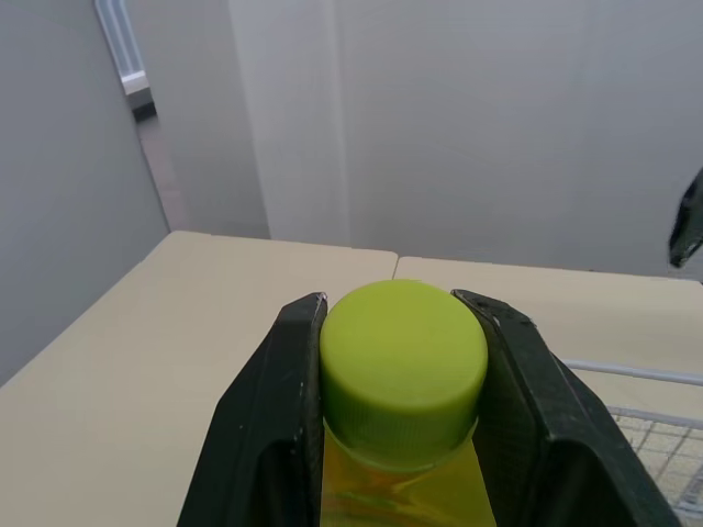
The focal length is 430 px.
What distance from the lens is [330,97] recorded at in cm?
94.8

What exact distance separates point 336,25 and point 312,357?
38.29 inches

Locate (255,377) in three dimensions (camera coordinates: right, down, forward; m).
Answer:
(-0.015, 0.018, 0.067)

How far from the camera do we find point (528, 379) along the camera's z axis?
0.07 metres

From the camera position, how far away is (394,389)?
69mm

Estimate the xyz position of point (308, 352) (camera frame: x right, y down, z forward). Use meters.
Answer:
(-0.008, 0.015, 0.071)

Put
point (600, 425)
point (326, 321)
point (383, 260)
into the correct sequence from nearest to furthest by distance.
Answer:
point (600, 425) < point (326, 321) < point (383, 260)

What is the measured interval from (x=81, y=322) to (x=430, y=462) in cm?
62.5

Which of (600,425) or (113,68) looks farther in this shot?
(113,68)

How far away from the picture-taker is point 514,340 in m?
0.07

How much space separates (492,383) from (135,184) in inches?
31.47

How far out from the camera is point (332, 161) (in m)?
1.02

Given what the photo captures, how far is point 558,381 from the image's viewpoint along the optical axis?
0.211 feet

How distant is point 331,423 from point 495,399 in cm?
2.9

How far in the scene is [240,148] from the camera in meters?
0.75

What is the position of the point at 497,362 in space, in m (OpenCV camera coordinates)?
(0.024, 0.016, 0.072)

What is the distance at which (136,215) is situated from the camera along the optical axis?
0.75m

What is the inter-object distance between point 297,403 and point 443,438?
0.093 feet

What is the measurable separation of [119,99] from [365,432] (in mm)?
790

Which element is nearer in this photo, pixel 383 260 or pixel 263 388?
pixel 263 388

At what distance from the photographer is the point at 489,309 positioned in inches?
3.21

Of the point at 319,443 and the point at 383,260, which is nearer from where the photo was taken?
the point at 319,443

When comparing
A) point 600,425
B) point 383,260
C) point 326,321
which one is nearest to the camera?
point 600,425
